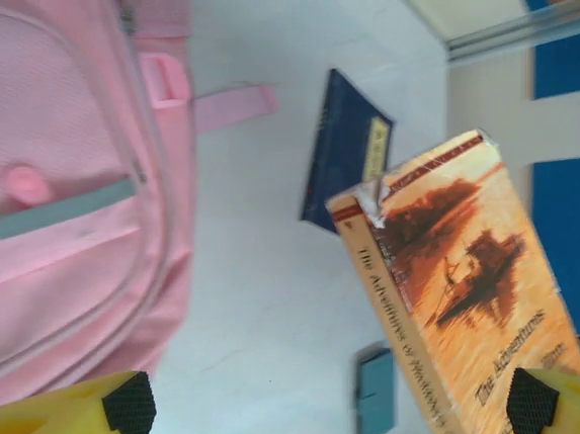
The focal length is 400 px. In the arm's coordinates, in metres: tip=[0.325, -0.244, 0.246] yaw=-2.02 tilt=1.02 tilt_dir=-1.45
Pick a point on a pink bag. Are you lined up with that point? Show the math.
Pink bag: pixel (82, 202)
Going straight down, the gripper lands at: (67, 326)
Gap right in the image ≈ 0.004 m
Gap up in the image ≈ 0.058 m
Image right, in the arm's axes = (cos(yaw), sin(yaw)) = (cos(-2.02), sin(-2.02)) = (-0.434, -0.901)
Image up, in the arm's axes = (-sin(yaw), cos(yaw)) = (0.901, -0.434)
Move = gap right · image right + gap up · image up = 0.004 · (-0.434, -0.901) + 0.058 · (0.901, -0.434) = (0.051, -0.029) m
Target = tip + move = (0.325, -0.244) + (0.051, -0.029) = (0.376, -0.273) m
Length of the move = √(0.051² + (-0.029)²) = 0.059 m
Lined up (within 0.02 m)? 0.059 ≥ 0.02, so no
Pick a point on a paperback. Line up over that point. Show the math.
Paperback: pixel (456, 305)
Going straight down, the gripper lands at: (67, 326)
Gap right in the image ≈ 0.097 m
Gap up in the image ≈ 0.009 m
Image right, in the arm's axes = (cos(yaw), sin(yaw)) = (cos(-2.02), sin(-2.02)) = (-0.434, -0.901)
Image up, in the arm's axes = (-sin(yaw), cos(yaw)) = (0.901, -0.434)
Move = gap right · image right + gap up · image up = 0.097 · (-0.434, -0.901) + 0.009 · (0.901, -0.434) = (-0.034, -0.091) m
Target = tip + move = (0.325, -0.244) + (-0.034, -0.091) = (0.291, -0.335) m
Length of the move = √((-0.034)² + (-0.091)²) = 0.097 m
Lined up already (within 0.02 m)? 0.097 ≥ 0.02, so no
